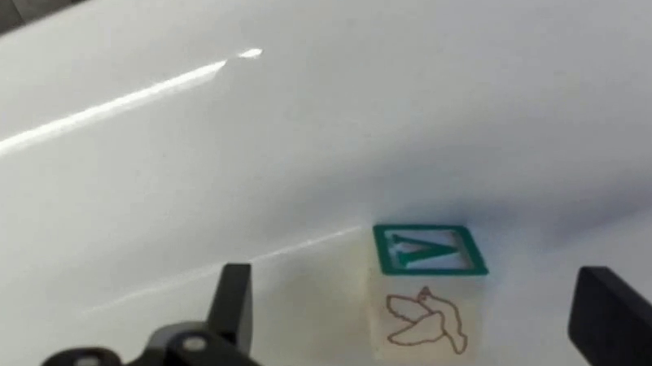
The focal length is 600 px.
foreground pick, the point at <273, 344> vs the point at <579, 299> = the point at <579, 299>
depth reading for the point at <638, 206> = 19cm
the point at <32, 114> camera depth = 17cm
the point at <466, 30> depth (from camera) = 16cm
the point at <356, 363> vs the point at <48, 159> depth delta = 3cm
